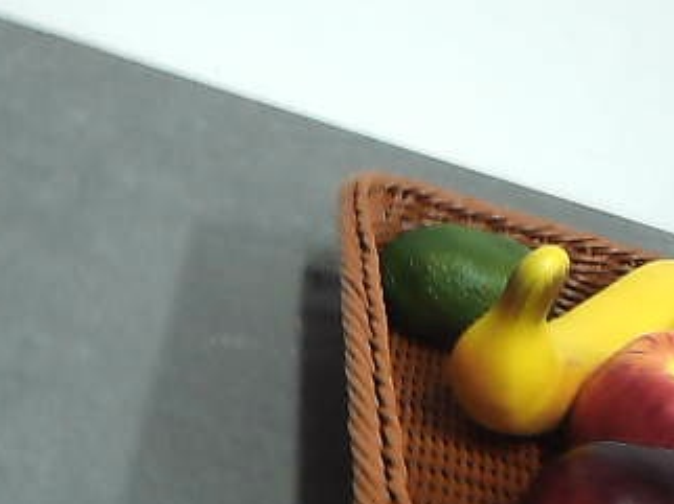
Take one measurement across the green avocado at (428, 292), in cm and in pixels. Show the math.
Actual size ≈ 5.5 cm
Edge pixels: (404, 331), (470, 227)
Size in pixels = √((470 − 404)² + (331 − 227)²) = 123 px
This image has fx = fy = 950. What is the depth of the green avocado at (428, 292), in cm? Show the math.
Distance from the camera = focal length × actual size ÷ size in pixels = 950 × 5.5 ÷ 123 = 42.5 cm
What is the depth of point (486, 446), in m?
0.383
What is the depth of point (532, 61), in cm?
68.5
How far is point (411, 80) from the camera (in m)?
0.695
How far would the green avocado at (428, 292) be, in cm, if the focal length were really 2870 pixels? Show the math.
Distance from the camera = focal length × actual size ÷ size in pixels = 2870 × 5.5 ÷ 123 = 128.3 cm
